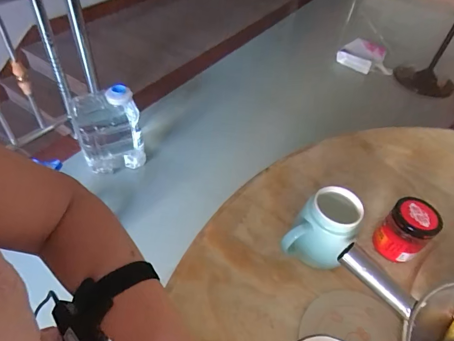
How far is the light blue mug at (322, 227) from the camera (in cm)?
48.7
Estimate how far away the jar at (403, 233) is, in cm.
51.7
